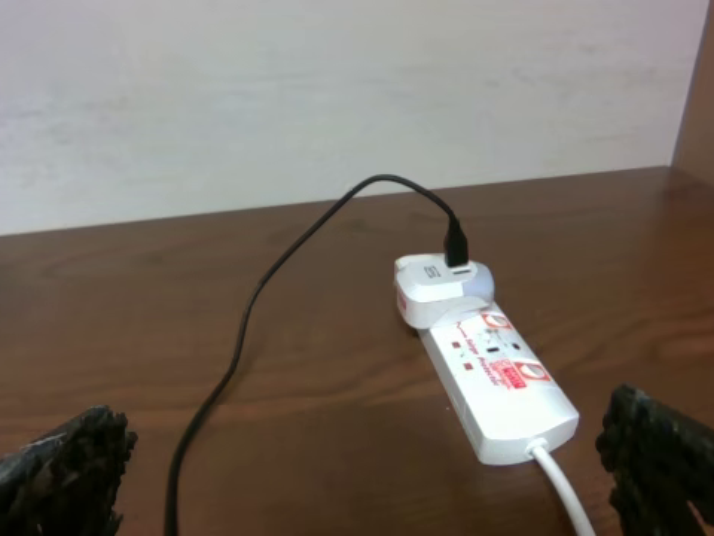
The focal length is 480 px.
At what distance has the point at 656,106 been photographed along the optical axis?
0.64m

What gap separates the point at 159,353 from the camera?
14.83 inches

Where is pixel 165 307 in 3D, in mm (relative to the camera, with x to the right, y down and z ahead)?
(-172, 35, 429)

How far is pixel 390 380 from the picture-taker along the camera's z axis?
34.2cm

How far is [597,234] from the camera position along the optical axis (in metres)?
0.52

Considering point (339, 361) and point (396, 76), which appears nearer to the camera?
point (339, 361)

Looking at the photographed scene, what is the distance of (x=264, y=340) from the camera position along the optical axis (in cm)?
38.7

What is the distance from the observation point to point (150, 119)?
0.54 metres

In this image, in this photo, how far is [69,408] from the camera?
32.9 cm

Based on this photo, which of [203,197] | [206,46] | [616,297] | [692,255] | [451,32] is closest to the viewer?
[616,297]

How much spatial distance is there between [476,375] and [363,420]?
78 mm

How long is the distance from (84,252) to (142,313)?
161 mm

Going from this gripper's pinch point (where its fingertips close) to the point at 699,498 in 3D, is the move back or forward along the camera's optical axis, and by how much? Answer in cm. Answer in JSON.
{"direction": "back", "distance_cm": 2.6}

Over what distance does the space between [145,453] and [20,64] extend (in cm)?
44.0

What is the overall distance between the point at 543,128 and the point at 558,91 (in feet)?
0.16

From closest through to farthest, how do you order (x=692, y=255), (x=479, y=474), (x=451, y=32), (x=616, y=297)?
(x=479, y=474)
(x=616, y=297)
(x=692, y=255)
(x=451, y=32)

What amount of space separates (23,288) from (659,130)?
795 mm

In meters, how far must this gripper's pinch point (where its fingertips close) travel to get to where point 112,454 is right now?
0.04

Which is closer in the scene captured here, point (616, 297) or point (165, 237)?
point (616, 297)

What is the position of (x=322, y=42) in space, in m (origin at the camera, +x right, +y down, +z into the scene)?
(-0.039, -0.250, 0.531)

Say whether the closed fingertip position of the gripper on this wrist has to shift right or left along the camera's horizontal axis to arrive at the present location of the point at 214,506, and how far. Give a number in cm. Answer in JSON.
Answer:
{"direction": "left", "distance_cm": 7.6}

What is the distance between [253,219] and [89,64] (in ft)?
0.78

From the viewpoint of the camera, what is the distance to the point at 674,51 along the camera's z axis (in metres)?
0.61

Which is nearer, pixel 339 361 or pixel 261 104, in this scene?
pixel 339 361

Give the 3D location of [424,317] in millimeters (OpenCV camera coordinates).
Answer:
(48, 36, 347)

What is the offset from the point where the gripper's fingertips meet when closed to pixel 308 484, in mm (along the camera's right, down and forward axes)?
(-26, 89, 179)

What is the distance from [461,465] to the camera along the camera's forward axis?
28.1cm
